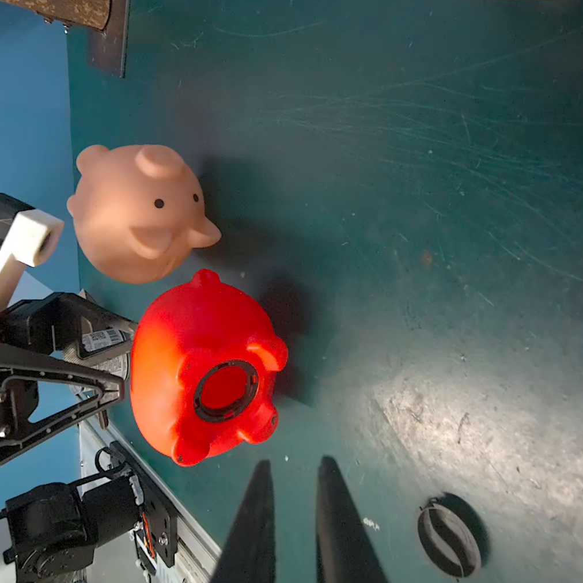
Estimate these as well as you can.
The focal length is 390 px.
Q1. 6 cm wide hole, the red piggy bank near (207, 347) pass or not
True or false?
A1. false

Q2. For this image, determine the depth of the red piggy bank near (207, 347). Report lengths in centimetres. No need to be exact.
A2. 24 cm

